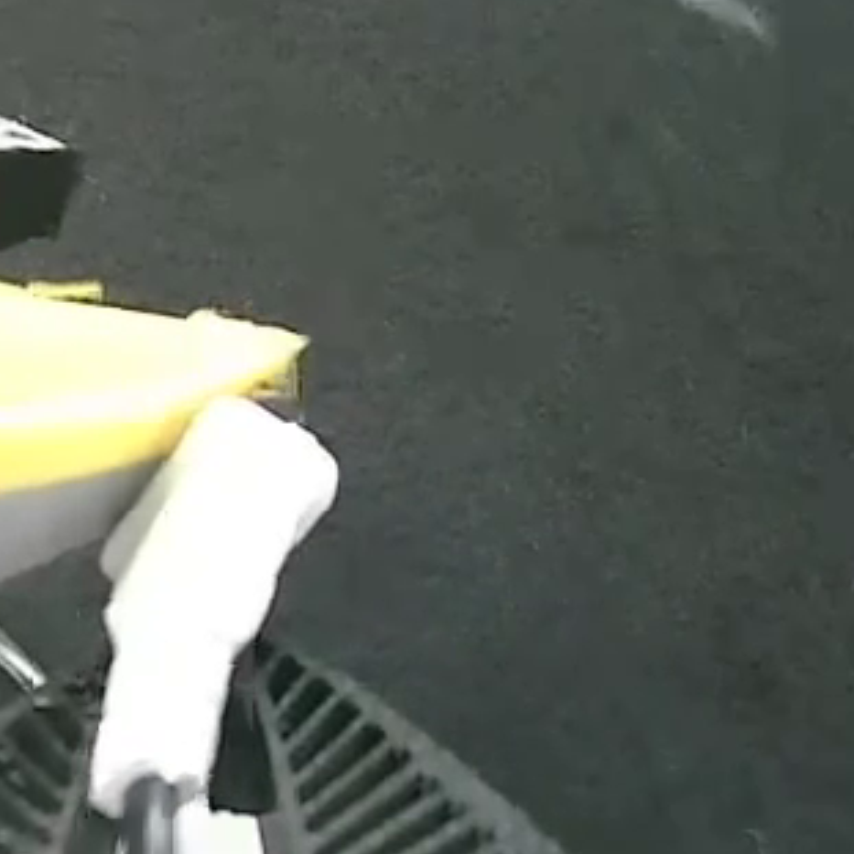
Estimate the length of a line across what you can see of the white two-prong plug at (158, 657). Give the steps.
Physical span ≈ 3.7 cm
Opposite edges: (93, 803), (269, 412)
Apparent span = √((269 − 93)² + (803 − 412)²) = 429 px
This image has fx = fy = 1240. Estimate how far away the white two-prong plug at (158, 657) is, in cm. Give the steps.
Depth = focal length × physical span ÷ apparent span = 1240 × 3.7 ÷ 429 = 10.7 cm
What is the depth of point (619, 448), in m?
0.224
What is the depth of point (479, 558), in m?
0.214
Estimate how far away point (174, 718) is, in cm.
10.1
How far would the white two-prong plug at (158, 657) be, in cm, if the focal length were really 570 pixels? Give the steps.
Depth = focal length × physical span ÷ apparent span = 570 × 3.7 ÷ 429 = 4.9 cm
